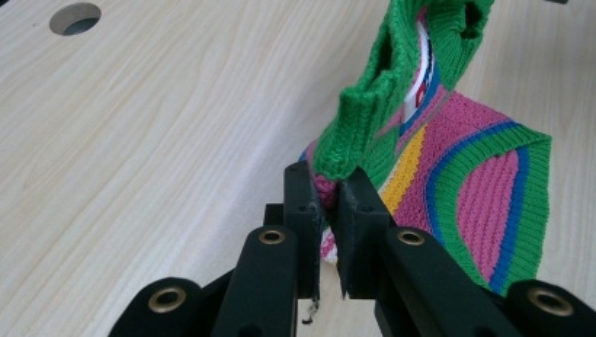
please estimate depth for the surface at x=13, y=169
(in inches) Just the number. Answer: 9.1
Compute the depth of the surface at x=249, y=150 in camera coordinates. (in inches) Just the number. Answer: 9.4
Tell me how far into the scene the surface at x=471, y=172 sits, measured from the camera. (in inches) Just the number. Answer: 8.9
